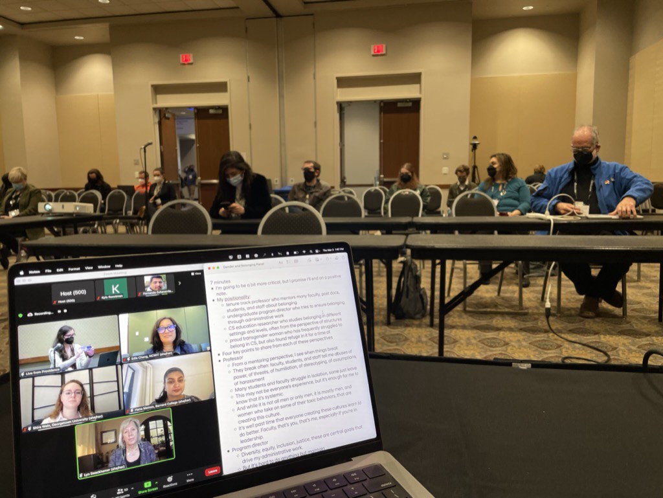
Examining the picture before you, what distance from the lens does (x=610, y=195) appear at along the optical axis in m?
3.39

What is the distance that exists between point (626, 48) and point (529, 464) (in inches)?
356

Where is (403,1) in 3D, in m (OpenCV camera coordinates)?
(1.19, -4.10, 7.84)

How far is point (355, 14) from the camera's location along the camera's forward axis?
820 centimetres

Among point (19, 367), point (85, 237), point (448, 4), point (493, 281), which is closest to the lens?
point (19, 367)

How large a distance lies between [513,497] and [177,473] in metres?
0.36

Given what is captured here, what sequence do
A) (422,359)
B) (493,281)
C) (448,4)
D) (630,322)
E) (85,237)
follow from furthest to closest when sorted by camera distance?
(448,4) → (493,281) → (630,322) → (85,237) → (422,359)

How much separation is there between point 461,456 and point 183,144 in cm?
1296

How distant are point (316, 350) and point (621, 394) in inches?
20.3

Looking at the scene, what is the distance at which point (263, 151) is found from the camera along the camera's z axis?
8688 mm

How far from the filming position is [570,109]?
8.68 m

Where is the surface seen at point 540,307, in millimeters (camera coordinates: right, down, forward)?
(1616, 450, 3646)

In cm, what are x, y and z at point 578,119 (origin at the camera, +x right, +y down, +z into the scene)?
(444, -233, 850)

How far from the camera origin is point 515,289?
13.8ft

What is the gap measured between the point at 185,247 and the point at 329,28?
7.19 metres

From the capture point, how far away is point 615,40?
24.8ft

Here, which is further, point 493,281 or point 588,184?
point 493,281

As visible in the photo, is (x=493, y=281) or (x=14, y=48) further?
(x=14, y=48)

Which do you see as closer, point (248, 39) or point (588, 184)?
point (588, 184)

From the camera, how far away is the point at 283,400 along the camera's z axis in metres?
0.56

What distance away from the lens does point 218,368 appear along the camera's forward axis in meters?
0.54

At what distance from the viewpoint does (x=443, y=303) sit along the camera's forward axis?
96.0 inches

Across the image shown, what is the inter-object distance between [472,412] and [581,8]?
31.5ft
